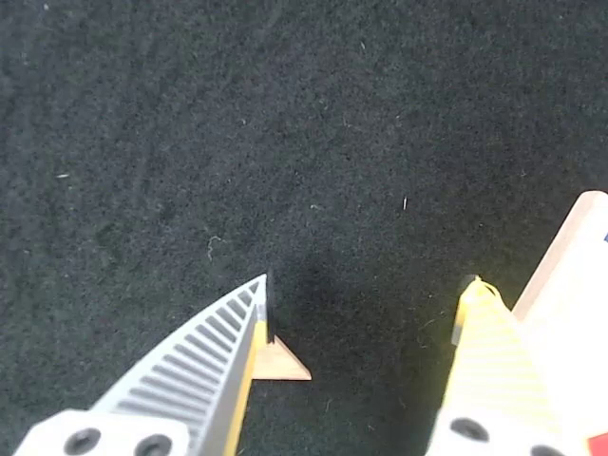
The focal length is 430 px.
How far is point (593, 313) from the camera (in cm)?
15.6
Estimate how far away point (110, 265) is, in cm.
14.1
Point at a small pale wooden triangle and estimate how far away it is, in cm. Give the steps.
Location: (277, 363)
Edge pixels: (282, 341), (282, 379)
Span in the image = 379 − 341 = 38 px
Physical span ≈ 1.3 cm
Distance from the camera = focal length × physical span ÷ span in the image = 430 × 1.3 ÷ 38 = 14.7 cm
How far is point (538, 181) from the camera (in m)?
0.155
